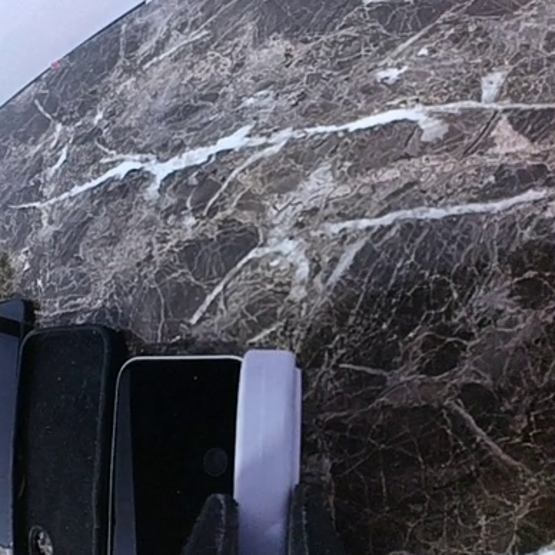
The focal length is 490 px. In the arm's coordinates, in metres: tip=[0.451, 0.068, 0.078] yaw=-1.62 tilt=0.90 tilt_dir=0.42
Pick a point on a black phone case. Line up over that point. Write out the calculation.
Black phone case: at (69, 365)
Spot straight below the gripper: (262, 514)
Gap right in the image ~ -0.140 m
Gap up in the image ~ 0.045 m
Image right, in the arm's axes = (cos(yaw), sin(yaw)) = (cos(-1.62), sin(-1.62)) = (-0.049, -0.999)
Image up, in the arm's axes = (-sin(yaw), cos(yaw)) = (0.999, -0.049)
Move = gap right * image right + gap up * image up = -0.140 * (-0.049, -0.999) + 0.045 * (0.999, -0.049) = (0.052, 0.138) m
Target = tip + move = (0.451, 0.068) + (0.052, 0.138) = (0.503, 0.206) m
Distance to move = sqrt(0.052**2 + 0.138**2) = 0.147 m
Lined up to begin with (within 0.02 m)? 0.147 >= 0.02, so no
